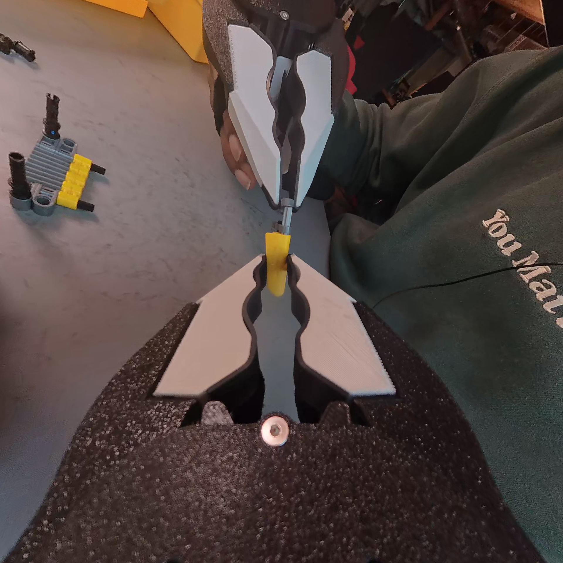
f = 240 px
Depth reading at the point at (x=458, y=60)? 4.214 metres
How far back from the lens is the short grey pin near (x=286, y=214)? 0.138 metres
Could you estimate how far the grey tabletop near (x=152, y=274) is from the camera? 0.148 metres
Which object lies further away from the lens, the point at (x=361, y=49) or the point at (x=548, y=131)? The point at (x=361, y=49)
